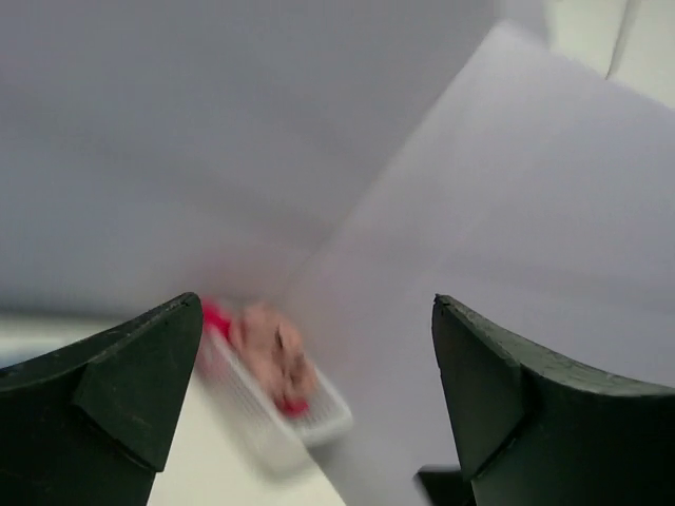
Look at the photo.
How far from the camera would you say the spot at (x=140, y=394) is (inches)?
4.1 in.
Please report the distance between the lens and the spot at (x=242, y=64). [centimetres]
63.2 cm.
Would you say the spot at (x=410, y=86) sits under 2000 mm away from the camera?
Yes.
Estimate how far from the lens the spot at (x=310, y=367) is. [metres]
0.938 m.
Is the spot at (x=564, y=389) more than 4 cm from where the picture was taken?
Yes.
